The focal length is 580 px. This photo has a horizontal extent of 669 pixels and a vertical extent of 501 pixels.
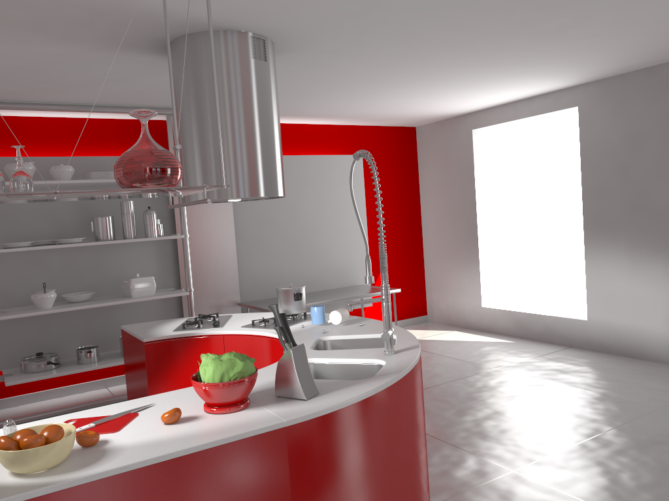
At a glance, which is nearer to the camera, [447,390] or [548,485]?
[548,485]

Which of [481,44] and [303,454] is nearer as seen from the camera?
[303,454]

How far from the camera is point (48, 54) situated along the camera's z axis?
349 centimetres

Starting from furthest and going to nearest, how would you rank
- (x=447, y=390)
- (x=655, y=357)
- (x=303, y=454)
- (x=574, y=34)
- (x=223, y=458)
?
(x=655, y=357) > (x=447, y=390) > (x=574, y=34) > (x=303, y=454) > (x=223, y=458)

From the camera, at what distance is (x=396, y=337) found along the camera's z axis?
2912 mm

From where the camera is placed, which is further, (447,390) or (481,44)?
(447,390)

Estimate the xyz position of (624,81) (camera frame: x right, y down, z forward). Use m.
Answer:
(2.60, -1.51, 5.19)

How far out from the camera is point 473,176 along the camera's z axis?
684 centimetres

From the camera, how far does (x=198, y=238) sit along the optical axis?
5.71 meters

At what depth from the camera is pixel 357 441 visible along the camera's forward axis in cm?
201

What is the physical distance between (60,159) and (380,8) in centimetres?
337

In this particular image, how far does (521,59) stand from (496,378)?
265cm

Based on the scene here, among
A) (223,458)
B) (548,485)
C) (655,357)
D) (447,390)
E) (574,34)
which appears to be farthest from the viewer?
(655,357)

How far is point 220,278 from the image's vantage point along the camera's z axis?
5842 millimetres

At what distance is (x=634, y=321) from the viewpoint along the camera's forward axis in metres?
5.33

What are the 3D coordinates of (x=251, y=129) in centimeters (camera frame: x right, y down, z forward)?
(-48, -70, 335)

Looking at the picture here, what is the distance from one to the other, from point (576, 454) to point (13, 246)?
4.25m

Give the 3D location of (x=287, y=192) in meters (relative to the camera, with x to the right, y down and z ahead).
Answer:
(-0.52, -0.63, 6.30)

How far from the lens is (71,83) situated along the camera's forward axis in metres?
4.19

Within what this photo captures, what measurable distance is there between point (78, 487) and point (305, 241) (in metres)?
4.99

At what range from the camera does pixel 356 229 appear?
679cm

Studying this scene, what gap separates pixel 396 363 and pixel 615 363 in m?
3.66

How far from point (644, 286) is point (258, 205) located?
149 inches
